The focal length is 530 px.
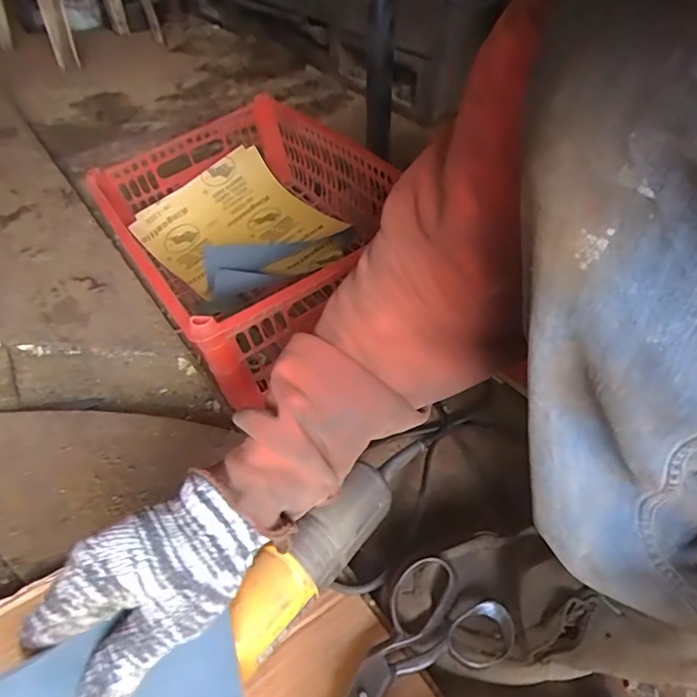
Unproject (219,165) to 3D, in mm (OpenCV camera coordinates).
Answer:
(-208, -293, 845)

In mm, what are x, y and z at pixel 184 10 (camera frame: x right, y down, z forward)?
(-672, -1389, 2162)

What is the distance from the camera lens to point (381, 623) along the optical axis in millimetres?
414

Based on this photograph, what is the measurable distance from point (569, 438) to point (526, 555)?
0.198m

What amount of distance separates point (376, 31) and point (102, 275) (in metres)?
0.506

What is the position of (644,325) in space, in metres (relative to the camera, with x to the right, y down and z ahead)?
(0.113, -0.009, 0.201)

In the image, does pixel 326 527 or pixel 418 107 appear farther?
pixel 418 107

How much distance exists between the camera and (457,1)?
1115 millimetres

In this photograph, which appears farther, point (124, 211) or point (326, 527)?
point (124, 211)

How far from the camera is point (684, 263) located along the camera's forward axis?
0.595 ft

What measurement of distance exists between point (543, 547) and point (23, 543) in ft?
1.486

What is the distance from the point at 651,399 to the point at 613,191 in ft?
0.320

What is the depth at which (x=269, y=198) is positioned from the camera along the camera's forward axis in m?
0.852

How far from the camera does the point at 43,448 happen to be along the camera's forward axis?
0.543 m

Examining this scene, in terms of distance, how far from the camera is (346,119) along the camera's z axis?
137.5 centimetres

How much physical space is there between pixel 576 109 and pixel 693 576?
1.010ft

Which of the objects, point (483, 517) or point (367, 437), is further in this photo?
point (483, 517)

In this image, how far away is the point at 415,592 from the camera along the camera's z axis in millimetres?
411

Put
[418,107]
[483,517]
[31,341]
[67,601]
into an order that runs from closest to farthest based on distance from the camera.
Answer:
1. [67,601]
2. [483,517]
3. [31,341]
4. [418,107]

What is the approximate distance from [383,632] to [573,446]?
9.00 inches

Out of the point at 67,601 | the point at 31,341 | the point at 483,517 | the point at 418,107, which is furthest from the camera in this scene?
the point at 418,107

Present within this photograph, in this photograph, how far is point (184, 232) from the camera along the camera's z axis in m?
0.817

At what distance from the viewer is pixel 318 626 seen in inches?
16.13
